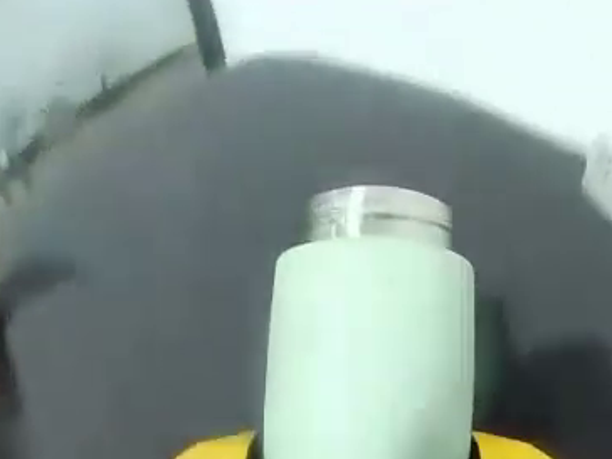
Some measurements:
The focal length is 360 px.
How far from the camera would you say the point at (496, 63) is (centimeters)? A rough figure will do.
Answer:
Maybe 34 cm.
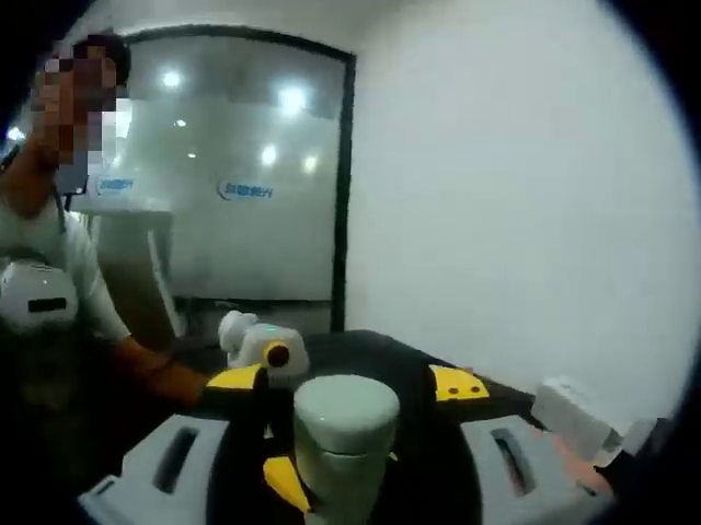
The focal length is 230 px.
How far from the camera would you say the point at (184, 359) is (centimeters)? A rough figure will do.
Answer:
Maybe 40 cm.
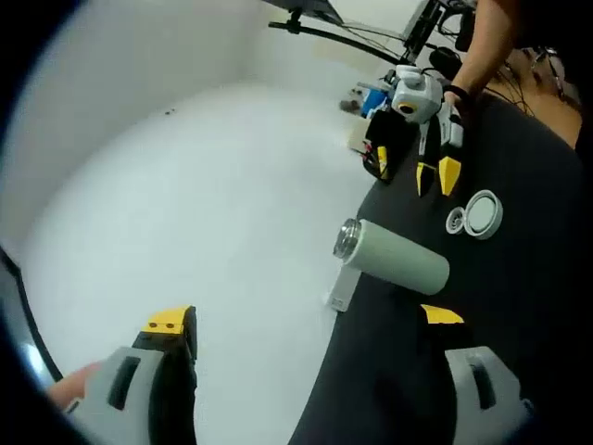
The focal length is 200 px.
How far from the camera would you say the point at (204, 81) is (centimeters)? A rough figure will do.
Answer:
Maybe 151 cm.
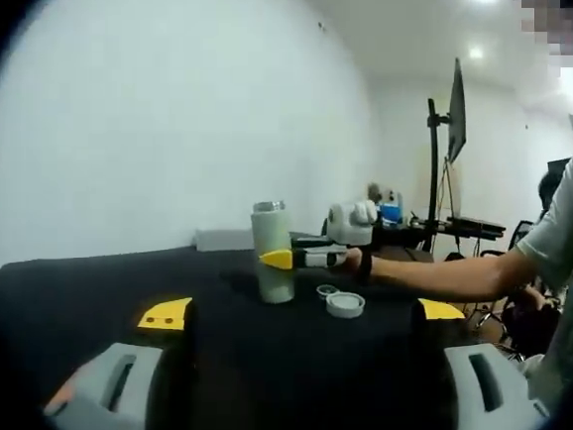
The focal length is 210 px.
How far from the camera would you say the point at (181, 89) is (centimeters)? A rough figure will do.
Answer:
Maybe 53 cm.
